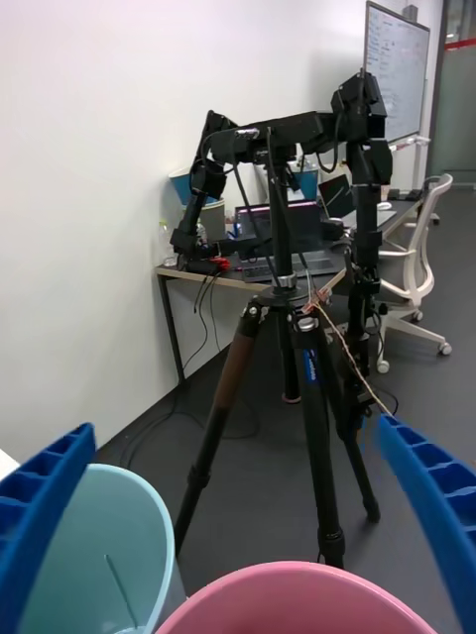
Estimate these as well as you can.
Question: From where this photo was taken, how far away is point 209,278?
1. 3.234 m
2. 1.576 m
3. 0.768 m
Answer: 2

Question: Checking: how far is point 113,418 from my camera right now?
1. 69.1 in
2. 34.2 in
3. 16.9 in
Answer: 1

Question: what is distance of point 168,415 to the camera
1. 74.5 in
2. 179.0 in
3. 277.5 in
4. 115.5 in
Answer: 1

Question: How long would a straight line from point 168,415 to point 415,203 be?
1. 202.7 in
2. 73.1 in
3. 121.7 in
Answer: 2

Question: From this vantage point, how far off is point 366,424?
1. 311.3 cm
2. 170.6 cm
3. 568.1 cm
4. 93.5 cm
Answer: 2

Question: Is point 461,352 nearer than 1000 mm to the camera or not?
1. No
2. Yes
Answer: 1

